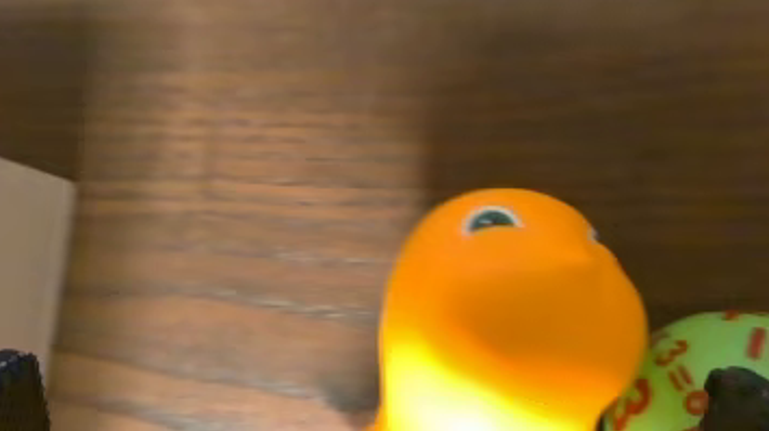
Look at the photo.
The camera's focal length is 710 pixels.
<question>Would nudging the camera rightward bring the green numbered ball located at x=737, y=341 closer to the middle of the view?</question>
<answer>Yes.</answer>
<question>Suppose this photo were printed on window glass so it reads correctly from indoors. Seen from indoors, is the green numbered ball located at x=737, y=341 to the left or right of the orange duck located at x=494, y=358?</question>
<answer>Right.</answer>
